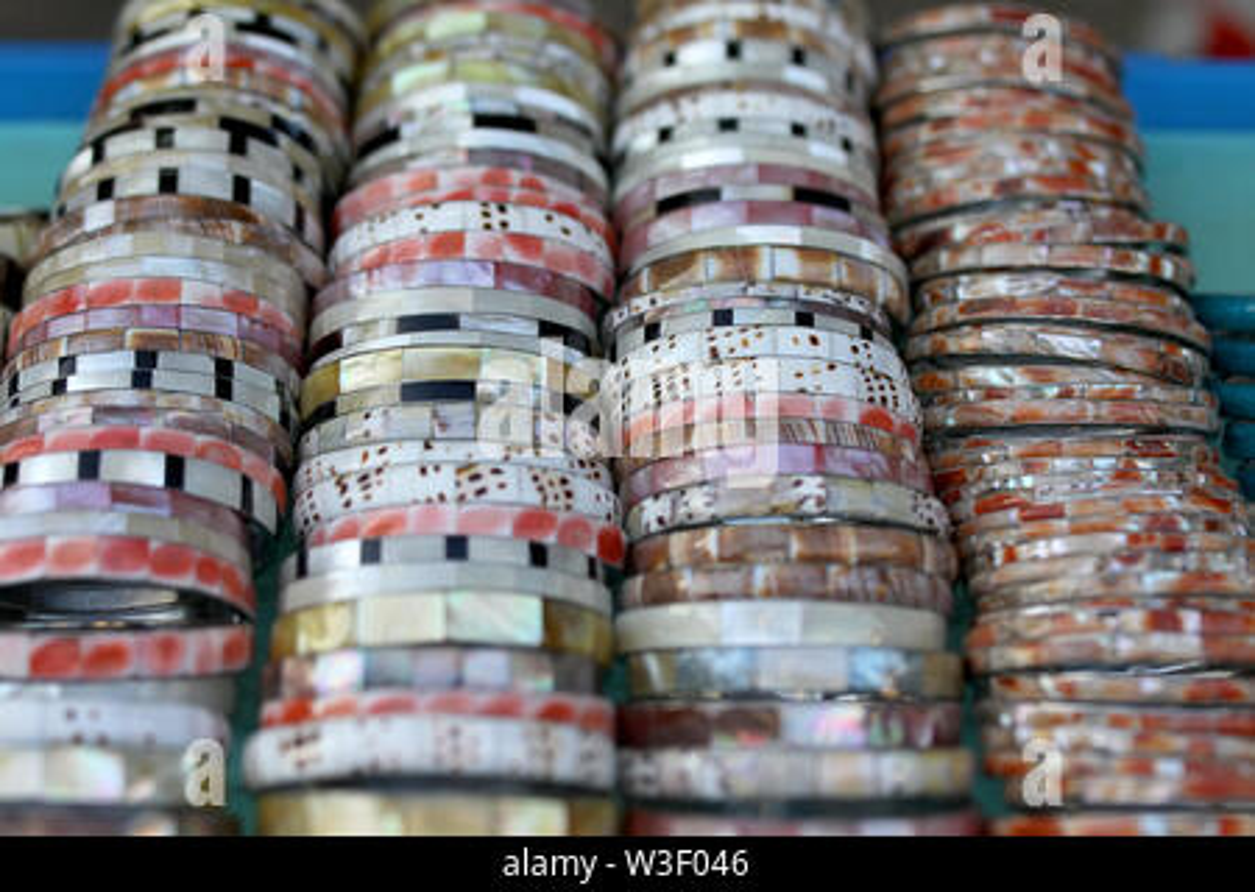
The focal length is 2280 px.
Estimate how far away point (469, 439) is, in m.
0.497
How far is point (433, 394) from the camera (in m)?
0.503
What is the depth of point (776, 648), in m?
0.466
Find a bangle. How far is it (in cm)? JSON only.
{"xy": [433, 815], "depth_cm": 43.9}
